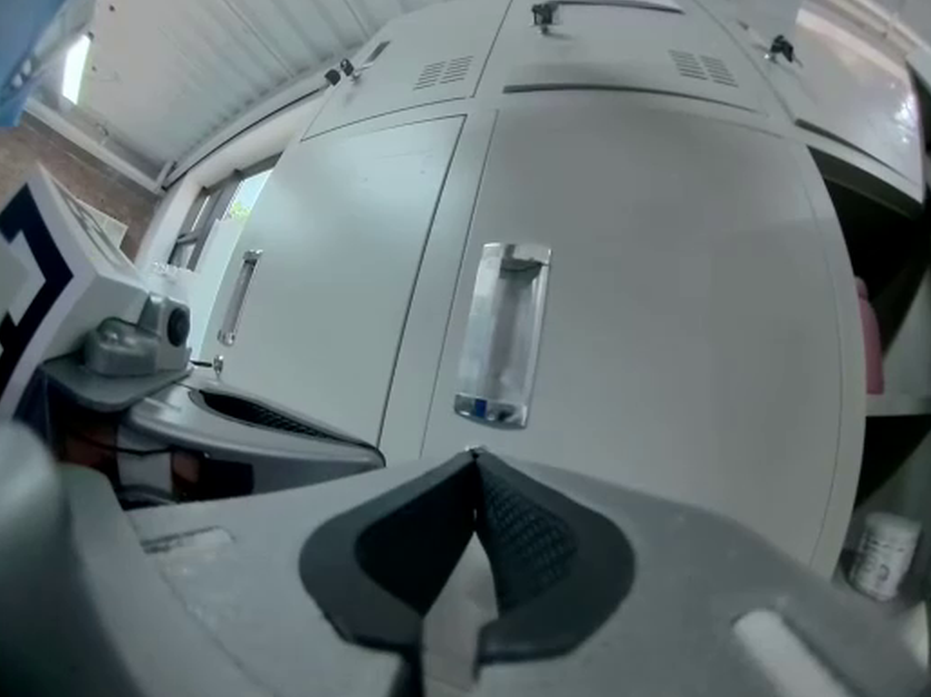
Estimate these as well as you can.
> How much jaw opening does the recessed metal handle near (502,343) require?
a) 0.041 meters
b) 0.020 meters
a
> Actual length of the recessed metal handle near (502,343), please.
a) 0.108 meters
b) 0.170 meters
a
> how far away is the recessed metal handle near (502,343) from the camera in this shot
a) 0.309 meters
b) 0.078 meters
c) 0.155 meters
c
